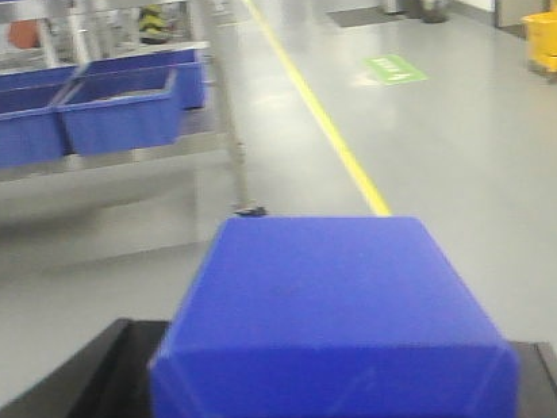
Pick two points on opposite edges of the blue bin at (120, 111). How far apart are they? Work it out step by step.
True span ~ 35.9 cm
Opposite edges: (62, 119), (179, 104)
Span in pixels = sqrt((179 - 62)**2 + (119 - 104)**2) = 118 px
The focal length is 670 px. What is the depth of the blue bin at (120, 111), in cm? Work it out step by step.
Distance from the camera = focal length * true span / span in pixels = 670 * 35.9 / 118 = 203.8 cm
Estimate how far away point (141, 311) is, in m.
1.99
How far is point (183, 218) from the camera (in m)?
2.51
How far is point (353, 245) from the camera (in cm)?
10.8
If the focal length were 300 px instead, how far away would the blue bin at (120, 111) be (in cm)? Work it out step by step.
Distance from the camera = focal length * true span / span in pixels = 300 * 35.9 / 118 = 91.3 cm
